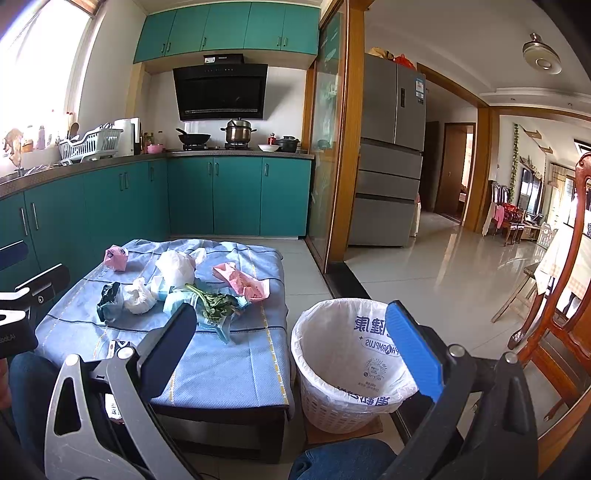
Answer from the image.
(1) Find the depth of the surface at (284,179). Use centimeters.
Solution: 193.5 centimeters
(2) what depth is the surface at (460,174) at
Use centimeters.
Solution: 397.7 centimeters
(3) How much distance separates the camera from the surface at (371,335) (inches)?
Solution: 19.6 inches
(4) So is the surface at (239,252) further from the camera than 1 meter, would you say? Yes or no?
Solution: no
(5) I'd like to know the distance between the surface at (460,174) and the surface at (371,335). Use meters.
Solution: 5.311 meters
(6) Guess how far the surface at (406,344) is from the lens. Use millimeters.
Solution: 85 millimeters
